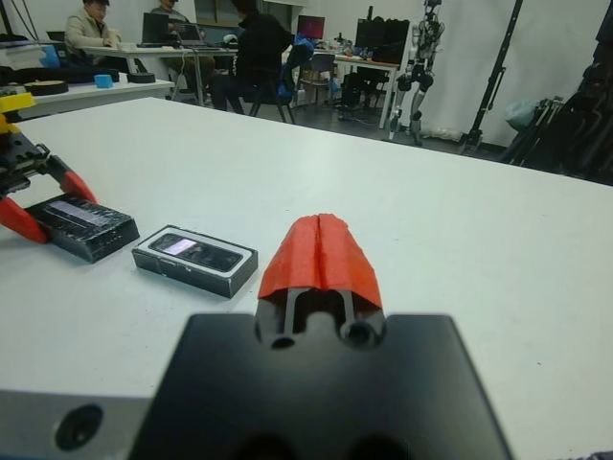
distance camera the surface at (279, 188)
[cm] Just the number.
43
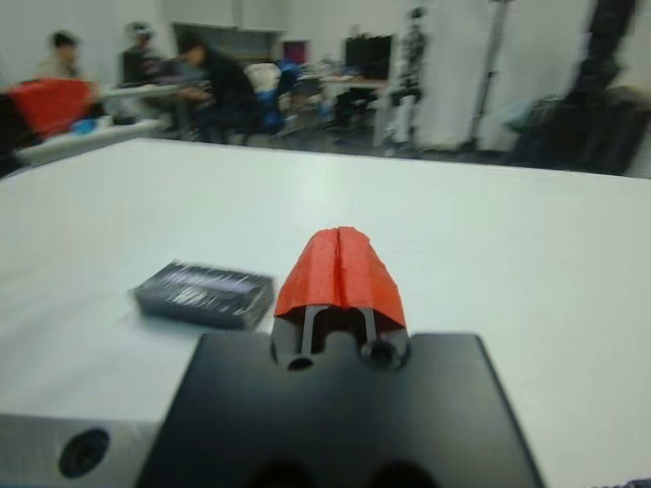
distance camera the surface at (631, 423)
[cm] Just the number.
19
